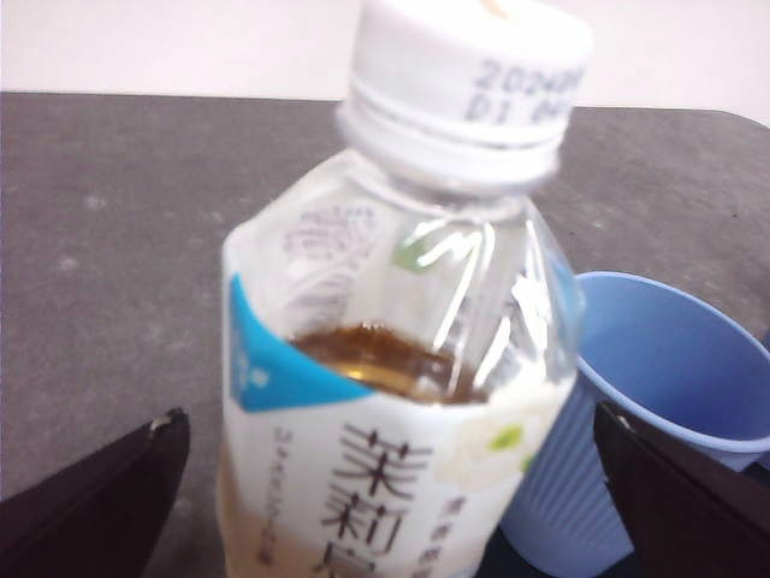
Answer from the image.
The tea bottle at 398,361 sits 0.088 meters from the camera.
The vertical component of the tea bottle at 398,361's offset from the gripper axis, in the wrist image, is 0.029 meters up.
